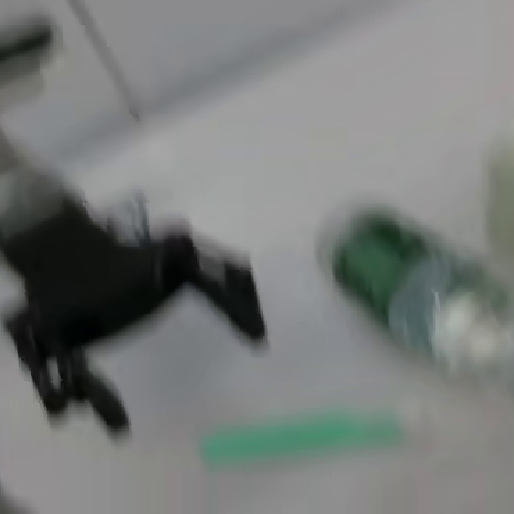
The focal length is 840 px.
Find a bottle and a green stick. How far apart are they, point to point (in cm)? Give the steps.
Bottle: at (439, 313), depth ≈ 46.2 cm
Green stick: at (300, 438), depth ≈ 47.1 cm
Gap in the image plane ≈ 10.3 cm
Depth gap = 47.1 - 46.2 = 0.9 cm
Total distance = sqrt(gap in the image plane^2 + depth gap^2) = sqrt(10.3^2 + 0.9^2) = 10.3 cm
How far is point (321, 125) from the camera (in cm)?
77.7
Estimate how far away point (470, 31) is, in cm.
82.6
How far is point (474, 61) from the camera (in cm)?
76.9
